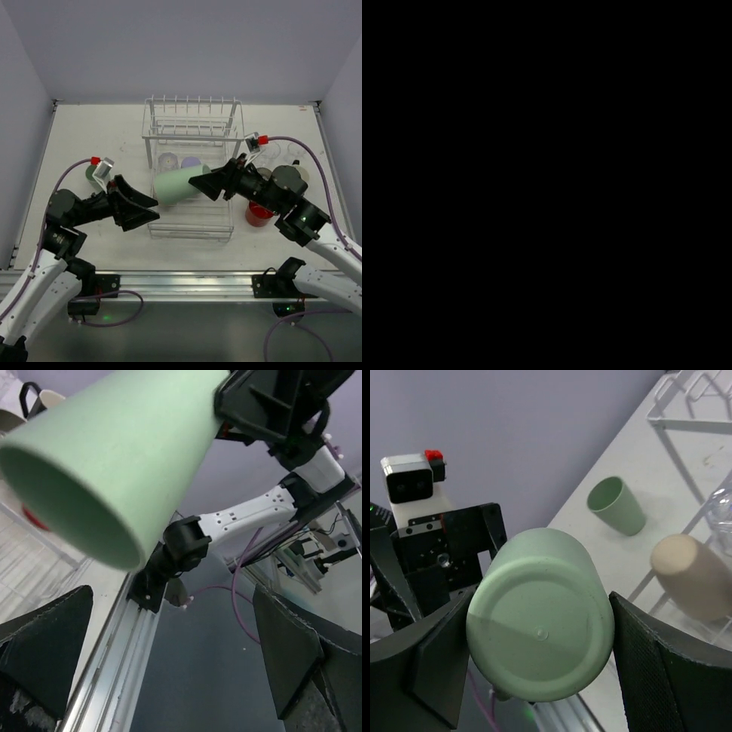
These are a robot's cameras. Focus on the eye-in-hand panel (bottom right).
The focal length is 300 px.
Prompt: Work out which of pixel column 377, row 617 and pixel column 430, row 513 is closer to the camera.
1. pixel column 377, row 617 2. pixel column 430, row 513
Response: 2.

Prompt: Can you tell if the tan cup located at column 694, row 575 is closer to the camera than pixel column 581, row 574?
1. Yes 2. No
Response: 2.

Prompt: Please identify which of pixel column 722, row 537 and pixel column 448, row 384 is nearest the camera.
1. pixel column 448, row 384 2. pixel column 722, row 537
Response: 2.

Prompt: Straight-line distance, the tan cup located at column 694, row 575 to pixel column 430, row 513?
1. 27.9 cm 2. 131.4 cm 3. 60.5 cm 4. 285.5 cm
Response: 1.

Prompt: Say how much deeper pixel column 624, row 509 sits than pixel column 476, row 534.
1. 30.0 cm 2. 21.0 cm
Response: 2.

